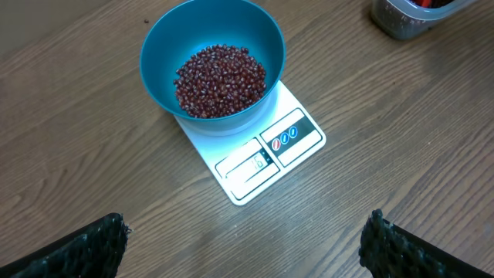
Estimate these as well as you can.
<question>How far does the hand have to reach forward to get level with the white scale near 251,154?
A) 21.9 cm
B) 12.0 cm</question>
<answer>A</answer>
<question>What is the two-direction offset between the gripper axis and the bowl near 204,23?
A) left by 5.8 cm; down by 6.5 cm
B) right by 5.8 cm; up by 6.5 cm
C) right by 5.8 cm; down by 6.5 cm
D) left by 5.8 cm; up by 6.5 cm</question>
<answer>D</answer>
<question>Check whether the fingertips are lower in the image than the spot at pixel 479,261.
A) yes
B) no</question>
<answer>B</answer>
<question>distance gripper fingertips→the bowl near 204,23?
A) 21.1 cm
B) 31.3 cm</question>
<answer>B</answer>
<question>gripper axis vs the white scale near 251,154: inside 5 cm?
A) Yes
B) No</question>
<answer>B</answer>
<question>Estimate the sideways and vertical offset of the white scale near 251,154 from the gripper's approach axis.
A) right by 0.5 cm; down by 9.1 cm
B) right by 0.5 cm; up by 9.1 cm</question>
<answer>A</answer>
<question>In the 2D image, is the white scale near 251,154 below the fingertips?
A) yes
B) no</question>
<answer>B</answer>
